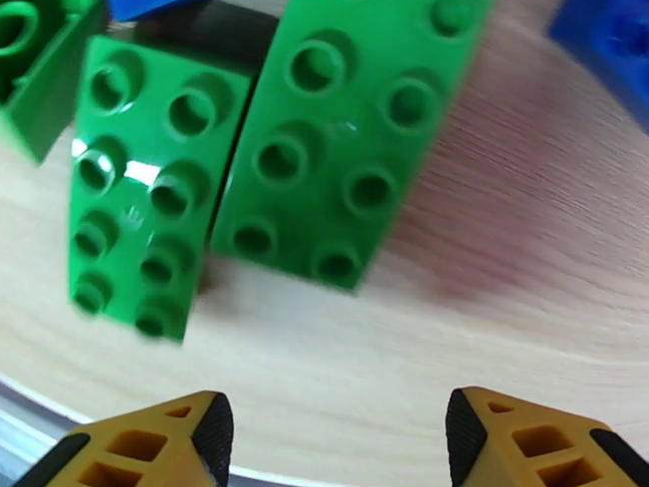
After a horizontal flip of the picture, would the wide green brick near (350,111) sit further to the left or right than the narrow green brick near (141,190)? Left
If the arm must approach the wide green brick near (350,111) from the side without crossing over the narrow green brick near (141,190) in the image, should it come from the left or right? Right
